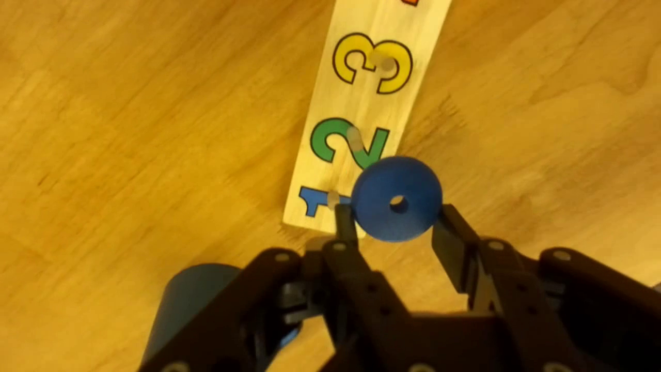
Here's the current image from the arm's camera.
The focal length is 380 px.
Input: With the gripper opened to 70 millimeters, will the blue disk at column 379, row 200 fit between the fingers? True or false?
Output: True
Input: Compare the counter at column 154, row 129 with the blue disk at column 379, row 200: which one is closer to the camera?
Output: The blue disk, I think.
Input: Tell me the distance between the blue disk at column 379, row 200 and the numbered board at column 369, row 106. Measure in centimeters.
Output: 7.2 centimeters or so.
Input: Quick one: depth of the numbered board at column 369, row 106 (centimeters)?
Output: Roughly 21.4 centimeters from the viewpoint.
